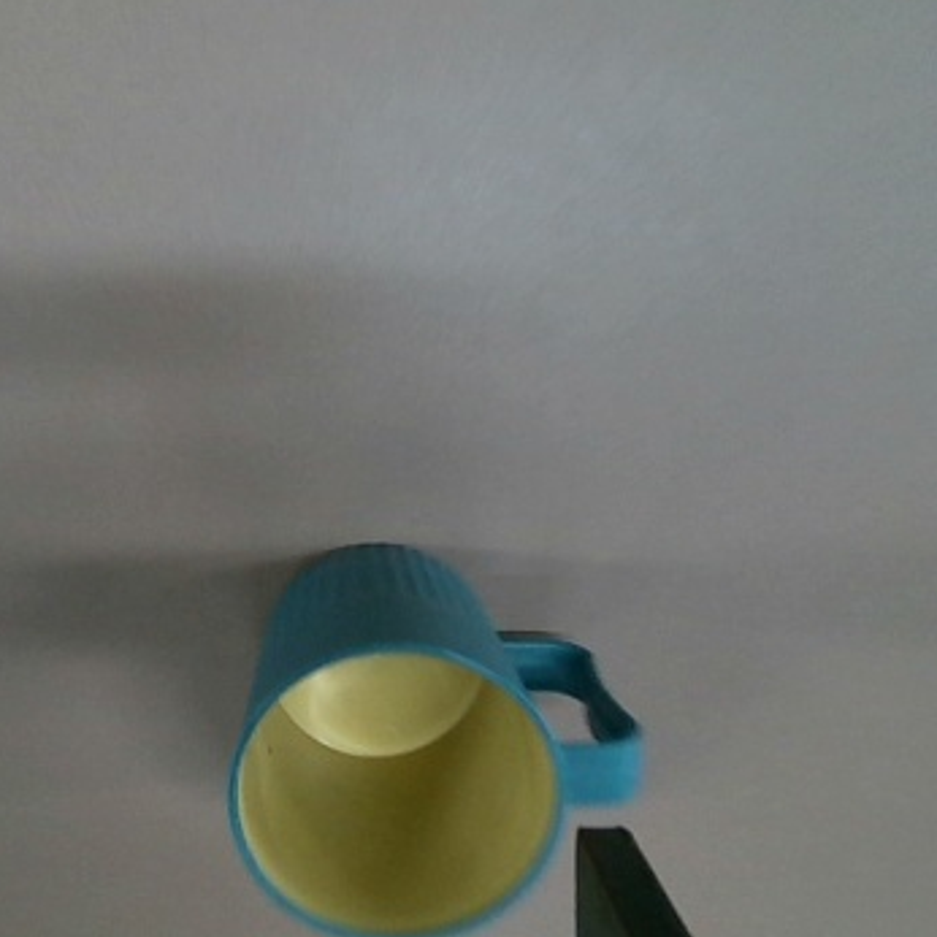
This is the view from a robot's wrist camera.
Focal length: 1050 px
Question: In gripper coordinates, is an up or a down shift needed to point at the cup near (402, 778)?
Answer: down

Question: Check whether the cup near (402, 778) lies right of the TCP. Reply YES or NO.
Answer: YES

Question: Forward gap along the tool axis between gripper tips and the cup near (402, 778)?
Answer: 0.166 m

